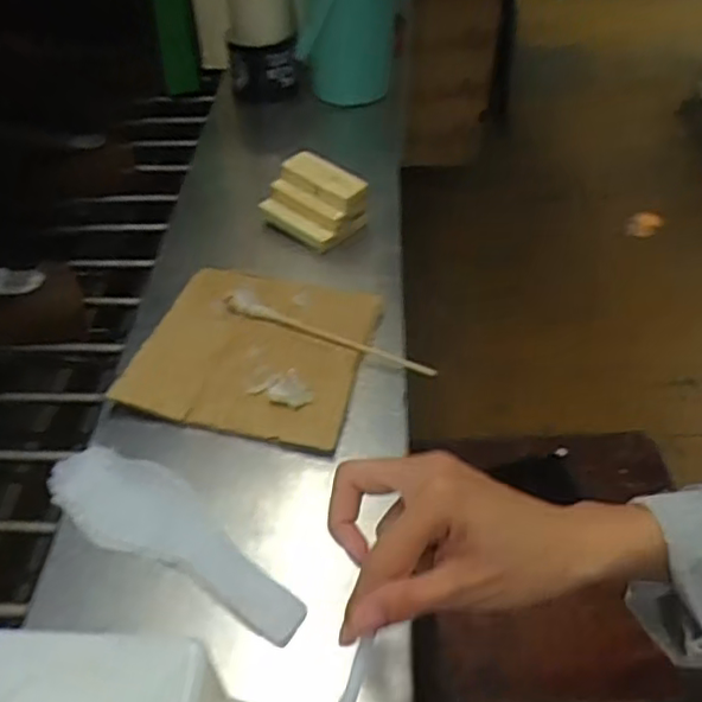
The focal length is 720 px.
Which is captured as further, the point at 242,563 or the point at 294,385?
the point at 294,385

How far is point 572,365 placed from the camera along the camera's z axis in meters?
1.858

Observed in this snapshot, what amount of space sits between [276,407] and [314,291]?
134 mm

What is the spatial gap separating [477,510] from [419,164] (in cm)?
216.3

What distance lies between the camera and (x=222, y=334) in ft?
1.996

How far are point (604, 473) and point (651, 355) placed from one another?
114.1 centimetres

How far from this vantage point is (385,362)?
591 millimetres

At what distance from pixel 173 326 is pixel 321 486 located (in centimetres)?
20.4

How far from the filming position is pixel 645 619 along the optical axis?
425 millimetres

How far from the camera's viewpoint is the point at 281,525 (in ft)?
1.578

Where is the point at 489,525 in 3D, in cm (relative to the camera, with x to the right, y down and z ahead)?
(6.5, 8.2, 33.9)

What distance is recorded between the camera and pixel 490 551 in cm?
33.6

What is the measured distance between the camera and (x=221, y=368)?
23.05 inches

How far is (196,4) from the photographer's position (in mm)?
904

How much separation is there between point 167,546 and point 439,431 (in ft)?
4.218

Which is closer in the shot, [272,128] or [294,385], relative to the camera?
[294,385]

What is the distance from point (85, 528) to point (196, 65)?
2.360ft

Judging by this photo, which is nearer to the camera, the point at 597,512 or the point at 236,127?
the point at 597,512

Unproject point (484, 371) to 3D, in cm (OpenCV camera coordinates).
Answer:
(34.1, 5.3, 184.0)

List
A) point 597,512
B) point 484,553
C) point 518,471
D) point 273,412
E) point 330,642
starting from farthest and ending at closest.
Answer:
point 518,471 > point 273,412 > point 330,642 > point 597,512 > point 484,553

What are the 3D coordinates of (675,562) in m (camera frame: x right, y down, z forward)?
(0.160, 0.105, 0.355)

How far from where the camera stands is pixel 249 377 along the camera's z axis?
578mm

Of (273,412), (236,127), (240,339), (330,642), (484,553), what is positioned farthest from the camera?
(236,127)
